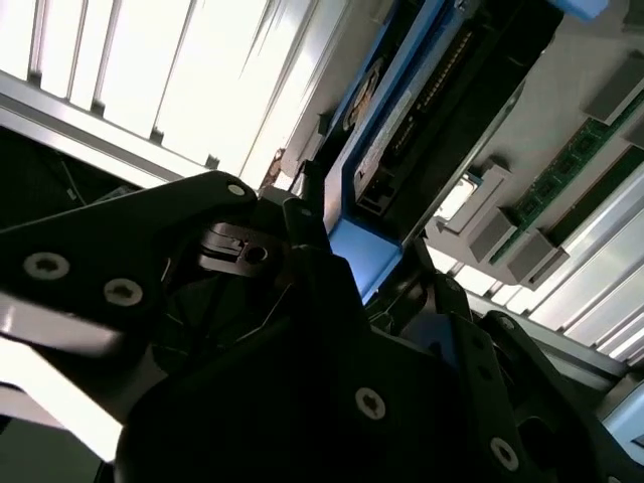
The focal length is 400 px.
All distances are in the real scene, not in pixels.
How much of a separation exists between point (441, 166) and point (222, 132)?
7.33 inches

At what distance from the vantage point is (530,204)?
0.261m

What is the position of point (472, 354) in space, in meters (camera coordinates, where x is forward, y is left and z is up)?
(0.088, -0.034, -0.026)

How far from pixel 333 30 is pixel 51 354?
224 mm

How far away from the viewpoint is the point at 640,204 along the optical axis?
28.0cm

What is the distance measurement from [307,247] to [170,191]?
0.116 feet

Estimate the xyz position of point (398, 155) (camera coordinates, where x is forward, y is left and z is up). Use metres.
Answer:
(0.118, -0.023, 0.025)

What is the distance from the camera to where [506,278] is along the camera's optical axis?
305 mm

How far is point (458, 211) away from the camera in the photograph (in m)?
0.269

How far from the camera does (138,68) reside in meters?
0.244

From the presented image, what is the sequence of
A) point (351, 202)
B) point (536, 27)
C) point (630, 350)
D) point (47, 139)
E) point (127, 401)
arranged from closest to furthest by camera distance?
point (127, 401) < point (536, 27) < point (351, 202) < point (47, 139) < point (630, 350)

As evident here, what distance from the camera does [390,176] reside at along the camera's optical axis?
11.9cm

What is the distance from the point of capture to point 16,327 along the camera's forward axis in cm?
6.0

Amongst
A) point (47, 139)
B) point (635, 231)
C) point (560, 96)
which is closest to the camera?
point (560, 96)

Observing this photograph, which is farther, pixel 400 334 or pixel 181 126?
pixel 181 126

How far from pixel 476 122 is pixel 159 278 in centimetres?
8.9

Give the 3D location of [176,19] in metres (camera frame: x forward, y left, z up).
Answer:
(0.229, 0.084, 0.128)

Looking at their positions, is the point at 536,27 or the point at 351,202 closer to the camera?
the point at 536,27

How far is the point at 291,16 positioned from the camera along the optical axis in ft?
0.745

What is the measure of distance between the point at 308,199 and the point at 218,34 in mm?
162

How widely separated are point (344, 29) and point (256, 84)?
62 millimetres

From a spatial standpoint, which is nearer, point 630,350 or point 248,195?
point 248,195

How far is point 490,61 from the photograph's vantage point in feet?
0.337
